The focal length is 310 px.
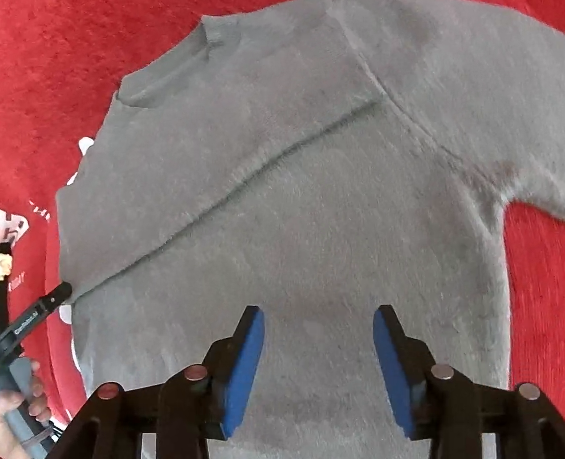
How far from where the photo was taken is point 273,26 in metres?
0.204

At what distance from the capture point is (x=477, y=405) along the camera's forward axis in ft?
0.182

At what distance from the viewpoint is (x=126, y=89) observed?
29.4cm

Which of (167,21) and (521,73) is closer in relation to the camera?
(521,73)

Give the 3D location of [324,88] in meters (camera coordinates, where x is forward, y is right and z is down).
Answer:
(0.171, 0.024, -0.086)

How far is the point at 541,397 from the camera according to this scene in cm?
5.2

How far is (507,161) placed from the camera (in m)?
0.123

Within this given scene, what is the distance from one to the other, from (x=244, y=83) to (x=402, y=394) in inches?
8.46

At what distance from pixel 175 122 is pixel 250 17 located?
0.372 feet

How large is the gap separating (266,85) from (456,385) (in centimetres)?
20.3

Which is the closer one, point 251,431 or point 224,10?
point 251,431

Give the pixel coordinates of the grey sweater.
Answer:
[304, 176]

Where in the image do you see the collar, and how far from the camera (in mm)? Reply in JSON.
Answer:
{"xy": [171, 72], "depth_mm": 264}

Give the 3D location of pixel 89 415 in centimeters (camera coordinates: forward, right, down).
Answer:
(6.0, -5.5, 4.9)

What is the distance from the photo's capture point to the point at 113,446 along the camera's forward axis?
0.051m

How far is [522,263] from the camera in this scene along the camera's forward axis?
0.121m

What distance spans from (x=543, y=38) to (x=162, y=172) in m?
0.306

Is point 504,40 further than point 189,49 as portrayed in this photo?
No

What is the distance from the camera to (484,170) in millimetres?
128
